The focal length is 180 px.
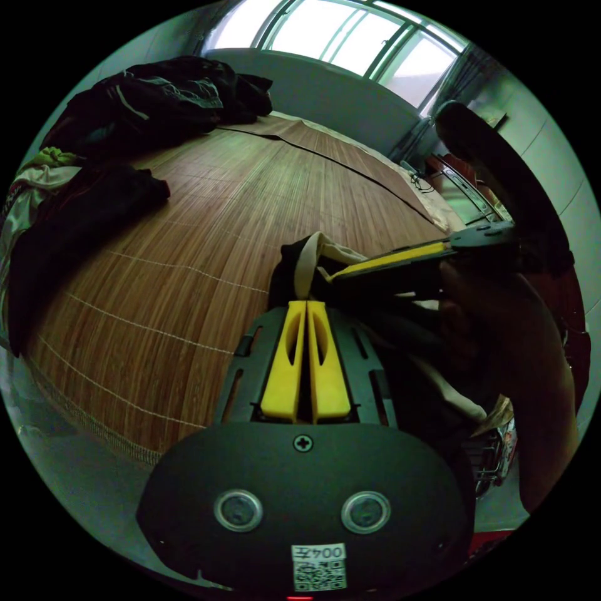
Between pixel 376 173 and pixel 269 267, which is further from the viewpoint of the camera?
pixel 376 173

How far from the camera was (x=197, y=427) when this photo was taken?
0.134m

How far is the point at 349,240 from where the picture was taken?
359mm

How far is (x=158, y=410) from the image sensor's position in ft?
0.404

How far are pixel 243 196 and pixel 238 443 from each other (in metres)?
0.378

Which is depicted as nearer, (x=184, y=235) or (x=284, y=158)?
(x=184, y=235)

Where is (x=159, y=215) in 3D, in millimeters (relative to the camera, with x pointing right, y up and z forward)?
(-244, 155, 219)

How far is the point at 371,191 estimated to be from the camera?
1.866 feet

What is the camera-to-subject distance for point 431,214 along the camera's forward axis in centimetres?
84.8

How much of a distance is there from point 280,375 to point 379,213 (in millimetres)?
594

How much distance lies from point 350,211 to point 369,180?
1.334 ft

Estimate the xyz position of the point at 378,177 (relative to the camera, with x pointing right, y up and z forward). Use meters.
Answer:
(0.396, 0.664, 0.726)

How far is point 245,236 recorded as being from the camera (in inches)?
10.29

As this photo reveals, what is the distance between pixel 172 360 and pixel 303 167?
600mm

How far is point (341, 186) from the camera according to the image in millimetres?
489

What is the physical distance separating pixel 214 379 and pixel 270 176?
456 mm

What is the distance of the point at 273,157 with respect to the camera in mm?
435

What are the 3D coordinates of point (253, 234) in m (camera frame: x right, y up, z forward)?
(-0.080, 0.116, 0.269)

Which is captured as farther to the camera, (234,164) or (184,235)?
(234,164)

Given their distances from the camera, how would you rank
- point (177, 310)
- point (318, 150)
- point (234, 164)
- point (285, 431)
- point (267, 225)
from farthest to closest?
point (318, 150)
point (234, 164)
point (267, 225)
point (177, 310)
point (285, 431)

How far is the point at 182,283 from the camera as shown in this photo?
0.191 metres

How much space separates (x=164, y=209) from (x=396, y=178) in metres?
1.373

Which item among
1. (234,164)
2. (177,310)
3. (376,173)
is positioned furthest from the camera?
(376,173)
